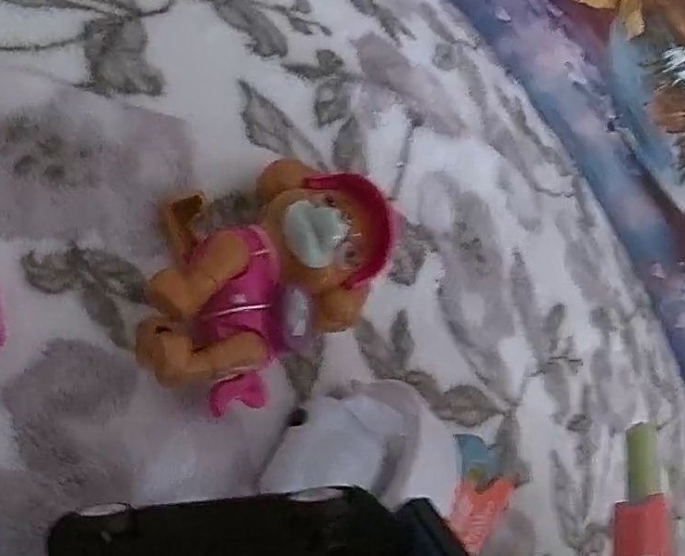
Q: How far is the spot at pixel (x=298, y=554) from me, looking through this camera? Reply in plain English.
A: That's 0.102 meters.
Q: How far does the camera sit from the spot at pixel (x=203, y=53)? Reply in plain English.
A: The camera is 0.176 meters from the spot at pixel (x=203, y=53).
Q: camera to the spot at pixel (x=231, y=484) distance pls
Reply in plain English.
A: Maybe 0.142 meters.
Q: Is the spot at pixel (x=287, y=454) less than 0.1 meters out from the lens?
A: No.
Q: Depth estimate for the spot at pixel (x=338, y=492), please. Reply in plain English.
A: The depth is 0.109 meters.
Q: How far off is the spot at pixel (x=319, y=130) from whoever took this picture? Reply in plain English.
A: About 0.201 meters.
